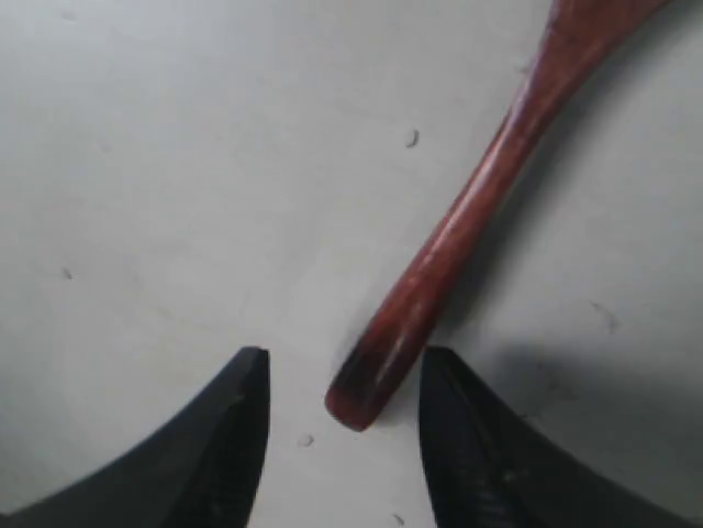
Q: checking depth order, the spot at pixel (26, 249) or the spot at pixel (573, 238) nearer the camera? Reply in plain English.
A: It's the spot at pixel (573, 238).
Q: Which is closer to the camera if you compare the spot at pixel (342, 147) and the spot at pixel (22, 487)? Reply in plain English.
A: The spot at pixel (342, 147) is nearer the lens.
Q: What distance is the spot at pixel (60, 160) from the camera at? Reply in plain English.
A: Roughly 152 millimeters from the viewpoint.
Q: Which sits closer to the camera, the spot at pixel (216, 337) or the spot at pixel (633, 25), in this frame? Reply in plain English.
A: The spot at pixel (633, 25) is closest.
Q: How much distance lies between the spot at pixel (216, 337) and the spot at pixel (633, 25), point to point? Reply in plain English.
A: 128 millimeters
